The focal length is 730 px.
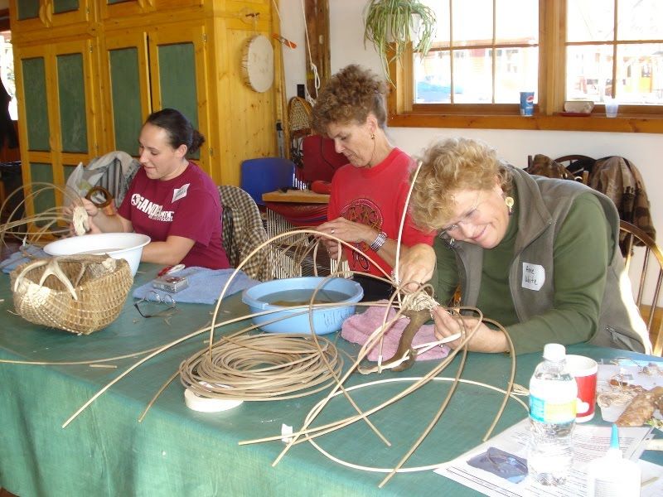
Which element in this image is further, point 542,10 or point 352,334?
point 542,10

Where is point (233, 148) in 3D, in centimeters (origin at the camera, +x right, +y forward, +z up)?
(-64, 475, 65)

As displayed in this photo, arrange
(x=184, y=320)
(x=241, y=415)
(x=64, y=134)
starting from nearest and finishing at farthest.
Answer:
(x=241, y=415)
(x=184, y=320)
(x=64, y=134)

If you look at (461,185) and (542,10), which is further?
(542,10)

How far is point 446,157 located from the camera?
1677 millimetres

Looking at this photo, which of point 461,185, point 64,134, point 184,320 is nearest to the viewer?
point 461,185

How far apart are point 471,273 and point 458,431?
733mm

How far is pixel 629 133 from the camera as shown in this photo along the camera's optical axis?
3682mm

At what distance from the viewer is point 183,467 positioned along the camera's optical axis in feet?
4.46

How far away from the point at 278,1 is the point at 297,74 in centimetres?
51

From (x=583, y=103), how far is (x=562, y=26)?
441 millimetres

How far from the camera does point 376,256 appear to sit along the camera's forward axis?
2.51m

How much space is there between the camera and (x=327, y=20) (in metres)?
4.65

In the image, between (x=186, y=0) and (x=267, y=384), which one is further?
(x=186, y=0)

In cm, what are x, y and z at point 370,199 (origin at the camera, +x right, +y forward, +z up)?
(13, 254, 17)

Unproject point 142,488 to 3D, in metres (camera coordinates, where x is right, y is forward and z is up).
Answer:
(-0.37, 1.43, -0.47)

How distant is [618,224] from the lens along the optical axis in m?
1.77

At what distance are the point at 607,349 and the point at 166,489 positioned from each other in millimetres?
1006

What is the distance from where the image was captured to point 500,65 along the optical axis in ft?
13.7

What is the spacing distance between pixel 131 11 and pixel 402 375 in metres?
4.26

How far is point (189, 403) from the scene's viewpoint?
141 centimetres

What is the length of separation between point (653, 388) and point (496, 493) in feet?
1.64

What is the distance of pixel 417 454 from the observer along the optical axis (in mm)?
1187
